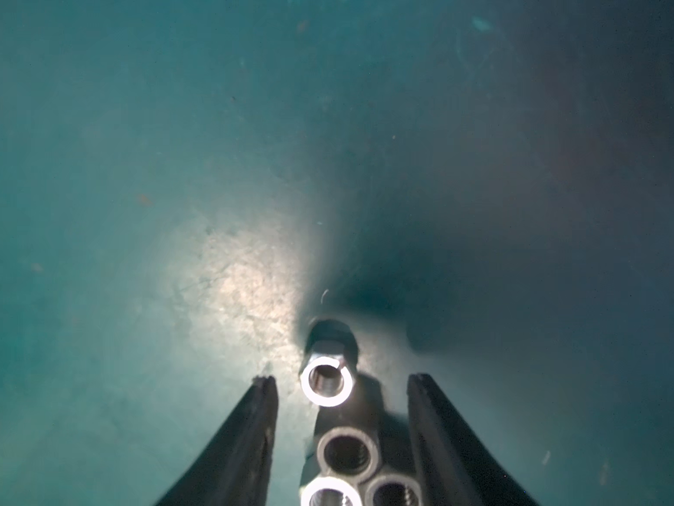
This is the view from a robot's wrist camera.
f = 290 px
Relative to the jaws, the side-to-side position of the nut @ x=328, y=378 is 0.3 centimeters to the left.
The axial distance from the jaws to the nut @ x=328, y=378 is 1.4 centimeters.
